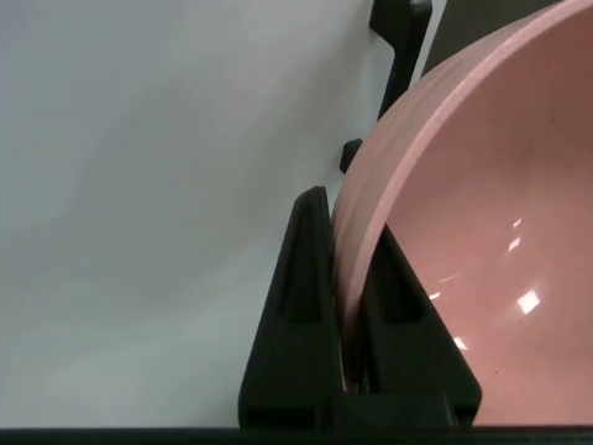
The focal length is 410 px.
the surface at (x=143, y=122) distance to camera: 0.14 meters
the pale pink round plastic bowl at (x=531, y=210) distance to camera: 0.16 meters
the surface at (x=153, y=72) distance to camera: 0.13 meters
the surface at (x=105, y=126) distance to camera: 0.13 meters
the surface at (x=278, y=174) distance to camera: 0.19 meters
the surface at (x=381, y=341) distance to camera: 0.07 meters
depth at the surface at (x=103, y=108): 0.13 meters
